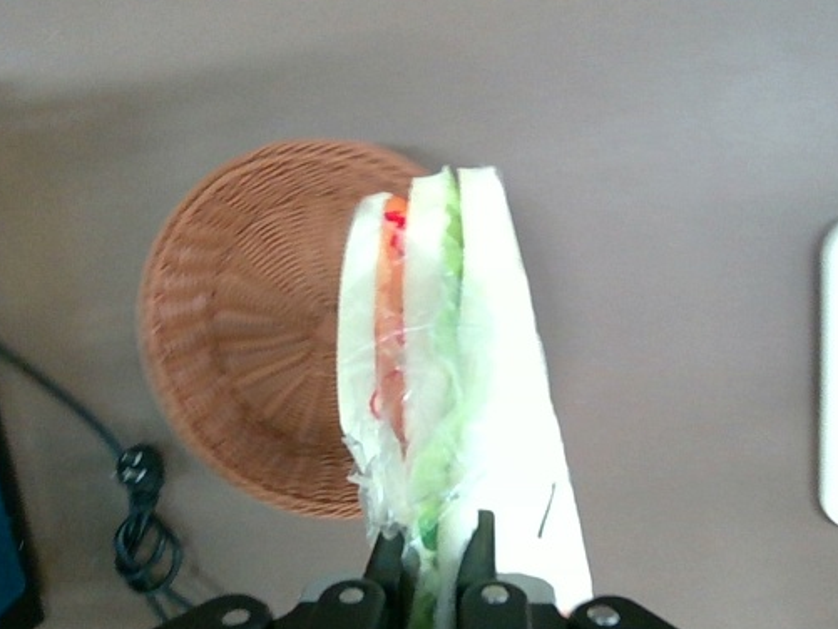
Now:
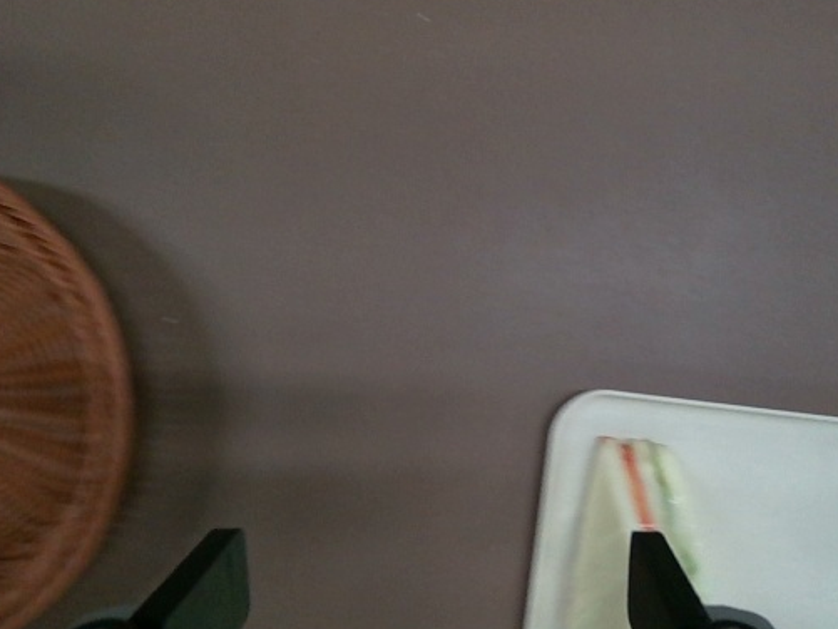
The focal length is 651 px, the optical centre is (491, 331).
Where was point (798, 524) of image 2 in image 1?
out of view
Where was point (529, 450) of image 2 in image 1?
[801, 272]
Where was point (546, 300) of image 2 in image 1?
[800, 143]
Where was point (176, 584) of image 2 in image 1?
on the gripper
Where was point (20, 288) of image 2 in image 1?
hidden
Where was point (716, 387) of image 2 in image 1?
out of view
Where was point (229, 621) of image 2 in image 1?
on the gripper
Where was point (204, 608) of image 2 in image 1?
on the gripper
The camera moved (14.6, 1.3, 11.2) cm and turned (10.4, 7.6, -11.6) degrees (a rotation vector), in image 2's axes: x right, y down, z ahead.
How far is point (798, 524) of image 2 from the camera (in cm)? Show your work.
Same point in image 1: out of view, so can't triangulate
Depth by eye ≈ 42.8 cm
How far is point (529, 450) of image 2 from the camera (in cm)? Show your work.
Same point in image 1: (801, 272)
Lens distortion: small
Without the rotation = (801, 272) rotated by (-10.4, -7.6, 11.6) degrees = (697, 442)
Disparity in x = 697 - 529 = 168 px
Pixels from centre = 697 - 491 = 206 px
Depth = (focal length × move right - pixels from centre × move ahead) / disparity = (651 × 14.6 - 206 × 11.2) / 168 = (9504.6 - 2307.2) / 168 = 7197.4 / 168 = 42.8 cm
